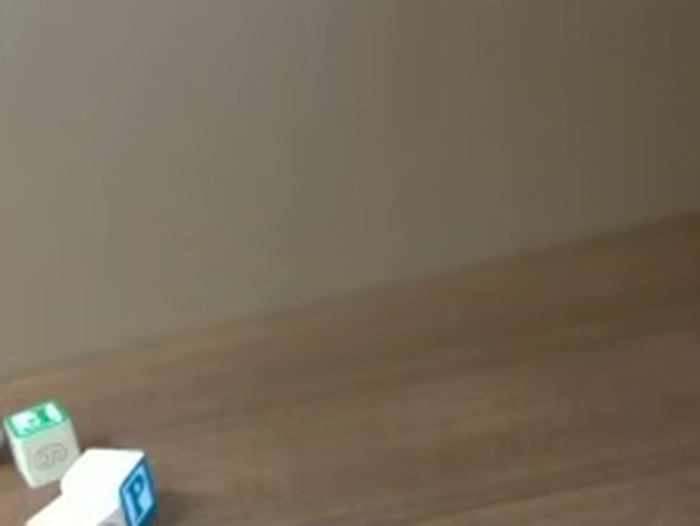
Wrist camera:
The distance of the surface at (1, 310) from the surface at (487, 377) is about 29.5 centimetres.
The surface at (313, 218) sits 63.9 centimetres from the camera.
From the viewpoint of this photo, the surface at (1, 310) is 59.8 centimetres away.
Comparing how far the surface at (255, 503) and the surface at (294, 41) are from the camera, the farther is the surface at (294, 41).
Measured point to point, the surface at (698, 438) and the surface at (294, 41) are 30.6 centimetres apart.
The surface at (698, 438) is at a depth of 46.9 centimetres.
